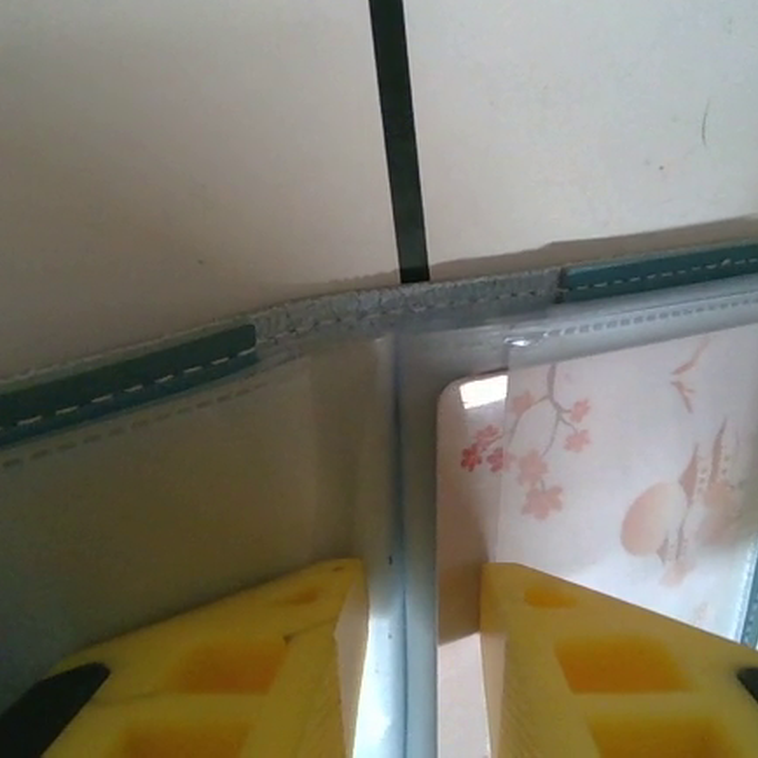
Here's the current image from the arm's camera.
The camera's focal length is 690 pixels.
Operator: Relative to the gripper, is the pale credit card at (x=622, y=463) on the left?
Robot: No
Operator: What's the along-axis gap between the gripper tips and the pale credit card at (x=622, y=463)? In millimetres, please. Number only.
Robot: 18
